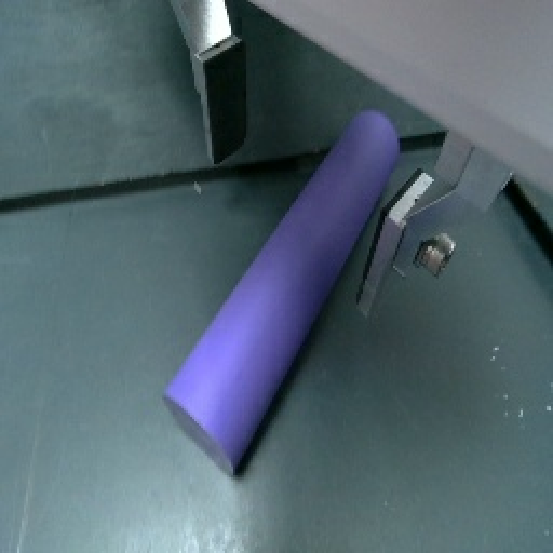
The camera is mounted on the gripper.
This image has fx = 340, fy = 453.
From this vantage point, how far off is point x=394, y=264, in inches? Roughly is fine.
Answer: 6 inches.
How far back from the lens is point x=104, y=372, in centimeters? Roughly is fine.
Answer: 15 centimeters.
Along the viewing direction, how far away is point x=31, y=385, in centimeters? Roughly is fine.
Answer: 14 centimeters.
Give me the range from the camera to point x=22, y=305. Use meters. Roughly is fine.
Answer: 0.16 meters.
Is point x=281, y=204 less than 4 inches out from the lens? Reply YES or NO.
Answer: NO.
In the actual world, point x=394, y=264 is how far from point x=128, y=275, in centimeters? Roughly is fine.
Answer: 13 centimeters.
